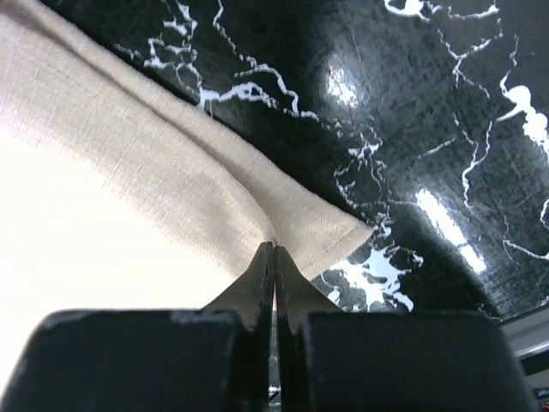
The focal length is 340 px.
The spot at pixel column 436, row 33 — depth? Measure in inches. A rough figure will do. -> 4
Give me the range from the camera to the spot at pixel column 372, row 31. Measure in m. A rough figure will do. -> 0.11
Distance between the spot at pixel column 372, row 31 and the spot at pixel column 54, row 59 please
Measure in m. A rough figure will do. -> 0.11
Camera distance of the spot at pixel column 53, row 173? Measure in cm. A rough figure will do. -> 14
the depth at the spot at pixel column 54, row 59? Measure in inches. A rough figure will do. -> 4
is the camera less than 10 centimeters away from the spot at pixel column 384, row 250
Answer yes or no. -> no
